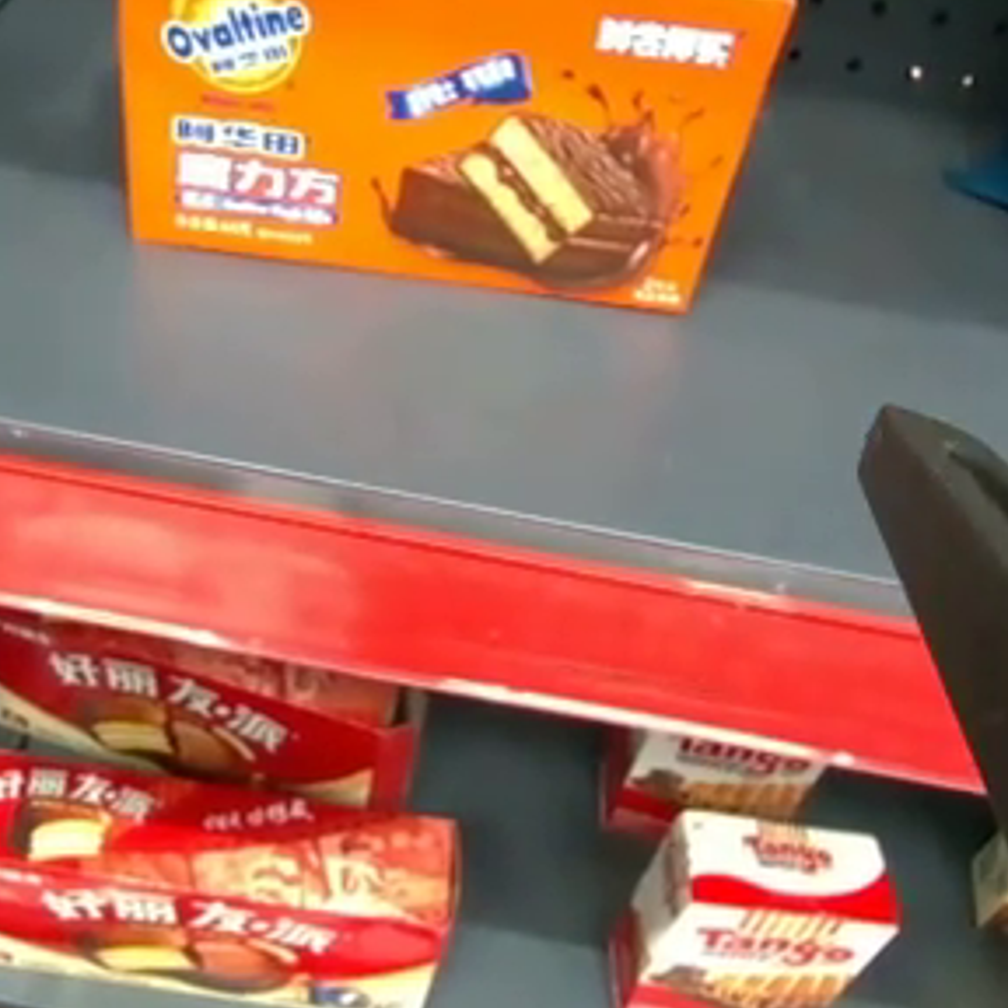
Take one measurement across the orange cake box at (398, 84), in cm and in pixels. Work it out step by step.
Real size ≈ 17.4 cm
Opposite edges: (123, 49), (751, 131)
Size in pixels = √((751 - 123)² + (131 - 49)²) = 633 px
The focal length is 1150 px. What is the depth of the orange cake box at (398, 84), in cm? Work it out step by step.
Distance = focal length · real size / size in pixels = 1150 · 17.4 / 633 = 31.6 cm
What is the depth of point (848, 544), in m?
0.290
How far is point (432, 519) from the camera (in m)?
0.288
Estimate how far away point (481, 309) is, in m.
0.349
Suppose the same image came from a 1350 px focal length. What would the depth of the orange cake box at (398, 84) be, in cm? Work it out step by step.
Distance = focal length · real size / size in pixels = 1350 · 17.4 / 633 = 37.1 cm
